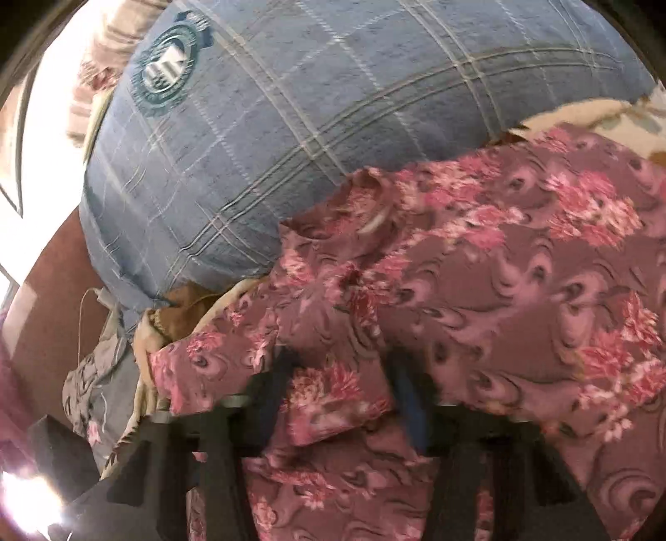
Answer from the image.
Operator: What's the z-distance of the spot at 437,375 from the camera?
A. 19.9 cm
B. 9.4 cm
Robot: B
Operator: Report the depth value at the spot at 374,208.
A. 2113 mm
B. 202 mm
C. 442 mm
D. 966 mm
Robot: B
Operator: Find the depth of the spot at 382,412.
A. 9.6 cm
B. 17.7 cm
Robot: A
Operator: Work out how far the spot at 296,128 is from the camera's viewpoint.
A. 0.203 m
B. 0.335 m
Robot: A
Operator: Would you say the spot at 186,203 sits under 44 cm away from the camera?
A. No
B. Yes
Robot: B
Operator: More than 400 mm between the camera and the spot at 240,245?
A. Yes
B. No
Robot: B
